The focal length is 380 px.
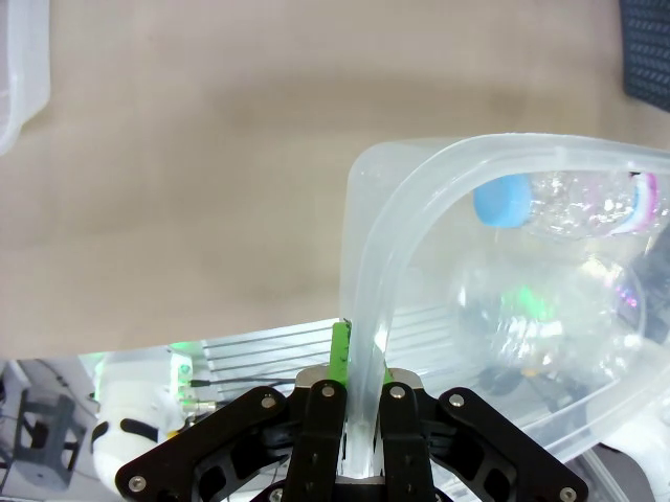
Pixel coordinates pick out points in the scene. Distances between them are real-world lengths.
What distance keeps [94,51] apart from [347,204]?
284 millimetres

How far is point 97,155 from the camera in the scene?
0.988ft

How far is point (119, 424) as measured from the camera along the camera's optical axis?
0.425 m

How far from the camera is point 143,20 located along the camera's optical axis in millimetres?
253

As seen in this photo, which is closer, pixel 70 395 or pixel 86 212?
pixel 86 212

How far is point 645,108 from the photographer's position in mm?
423

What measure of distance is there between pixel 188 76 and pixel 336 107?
5.48 inches

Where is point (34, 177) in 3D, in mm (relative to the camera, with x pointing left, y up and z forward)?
(301, 79, 289)

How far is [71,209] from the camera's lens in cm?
31.7

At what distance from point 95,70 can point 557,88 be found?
1.644 ft

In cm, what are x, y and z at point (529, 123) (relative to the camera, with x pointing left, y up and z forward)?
(-23.2, 15.9, 39.5)

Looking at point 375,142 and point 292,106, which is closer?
point 292,106

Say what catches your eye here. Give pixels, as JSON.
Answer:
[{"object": "blue-capped bottle", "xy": [586, 204]}]

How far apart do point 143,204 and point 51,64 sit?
0.171 metres

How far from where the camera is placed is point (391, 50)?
0.322 m

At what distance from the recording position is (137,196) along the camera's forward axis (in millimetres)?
332

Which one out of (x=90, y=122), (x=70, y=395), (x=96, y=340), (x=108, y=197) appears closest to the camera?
(x=90, y=122)

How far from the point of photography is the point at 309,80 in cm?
32.0
